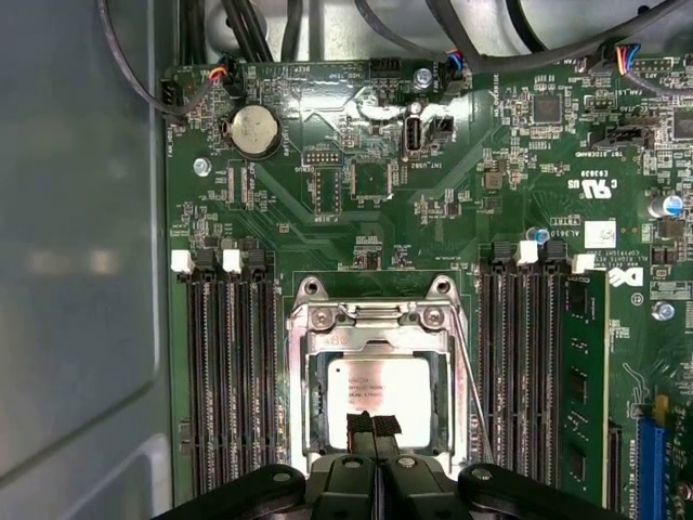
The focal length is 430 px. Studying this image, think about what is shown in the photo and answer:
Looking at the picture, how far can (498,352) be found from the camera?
180mm

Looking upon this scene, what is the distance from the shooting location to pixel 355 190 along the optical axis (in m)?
0.182

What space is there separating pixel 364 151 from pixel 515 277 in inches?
3.24

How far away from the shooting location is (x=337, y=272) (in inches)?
7.22

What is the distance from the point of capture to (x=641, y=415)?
7.13 inches

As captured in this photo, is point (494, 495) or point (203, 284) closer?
point (494, 495)

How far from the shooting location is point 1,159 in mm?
104

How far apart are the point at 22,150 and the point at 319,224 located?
104 millimetres

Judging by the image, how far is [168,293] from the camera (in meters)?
0.184

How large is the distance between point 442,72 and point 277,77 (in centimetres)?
6.9

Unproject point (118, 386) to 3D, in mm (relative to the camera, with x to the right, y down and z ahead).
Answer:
(-82, 43, 152)

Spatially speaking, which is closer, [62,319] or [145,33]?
[62,319]

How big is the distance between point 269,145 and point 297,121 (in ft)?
0.056

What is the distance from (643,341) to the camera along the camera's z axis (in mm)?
180

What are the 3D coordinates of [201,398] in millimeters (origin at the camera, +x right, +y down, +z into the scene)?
(-62, 56, 183)

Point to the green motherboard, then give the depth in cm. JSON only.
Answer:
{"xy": [357, 195], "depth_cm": 18.2}

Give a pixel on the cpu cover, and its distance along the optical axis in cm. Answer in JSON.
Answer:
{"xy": [374, 337], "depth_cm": 17.7}

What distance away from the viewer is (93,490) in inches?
5.40

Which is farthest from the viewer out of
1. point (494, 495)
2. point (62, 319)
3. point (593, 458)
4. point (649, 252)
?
point (649, 252)
